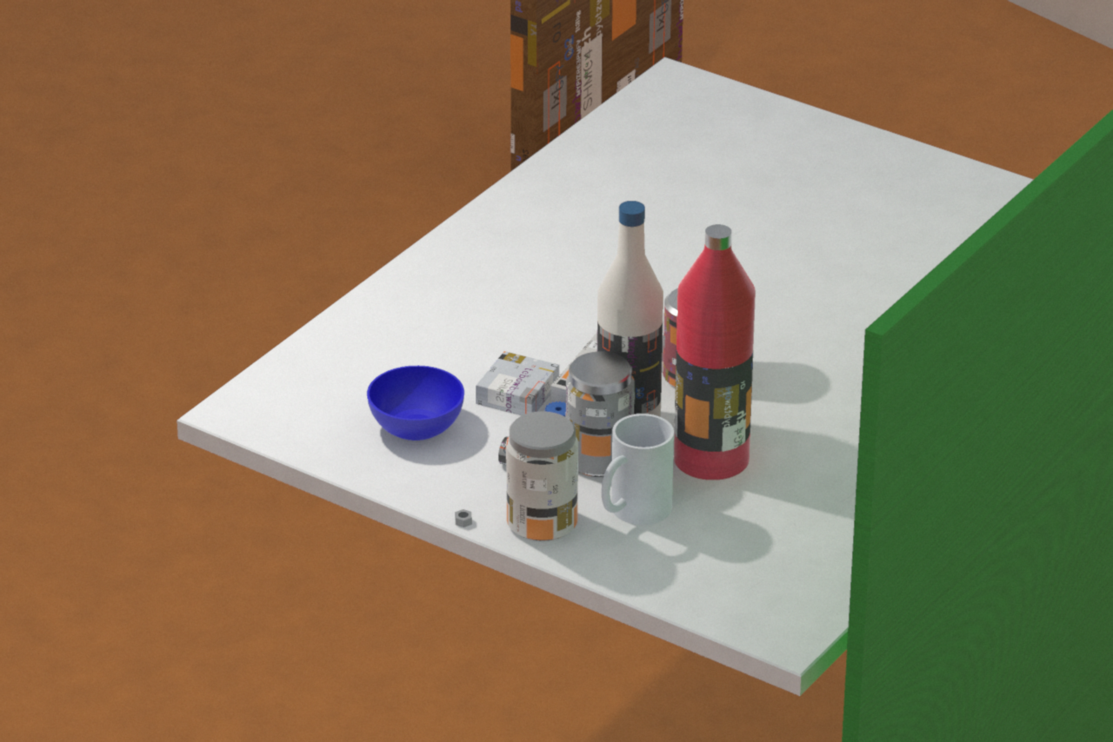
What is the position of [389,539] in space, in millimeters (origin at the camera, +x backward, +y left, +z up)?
(-5978, 255, -257)

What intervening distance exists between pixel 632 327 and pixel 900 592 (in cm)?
51.3

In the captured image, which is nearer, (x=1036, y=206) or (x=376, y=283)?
(x=1036, y=206)

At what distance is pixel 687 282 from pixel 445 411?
37.5cm

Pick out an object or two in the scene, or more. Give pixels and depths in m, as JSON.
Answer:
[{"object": "bottle", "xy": [633, 310], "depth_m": 4.488}]

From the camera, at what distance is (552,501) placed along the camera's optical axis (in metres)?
4.396

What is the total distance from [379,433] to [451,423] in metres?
0.091

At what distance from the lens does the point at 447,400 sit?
4.629 meters

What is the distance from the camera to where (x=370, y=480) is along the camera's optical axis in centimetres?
452.9

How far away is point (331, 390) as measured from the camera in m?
4.681

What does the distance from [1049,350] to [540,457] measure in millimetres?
574

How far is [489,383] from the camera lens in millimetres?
4644

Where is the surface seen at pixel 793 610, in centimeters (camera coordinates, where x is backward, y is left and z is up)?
(-432.6, -26.1, -26.4)

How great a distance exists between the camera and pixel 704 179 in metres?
5.088

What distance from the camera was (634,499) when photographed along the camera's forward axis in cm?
443.9

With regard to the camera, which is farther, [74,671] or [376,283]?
[74,671]

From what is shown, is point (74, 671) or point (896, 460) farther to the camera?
point (74, 671)

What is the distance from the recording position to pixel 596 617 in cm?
581.9
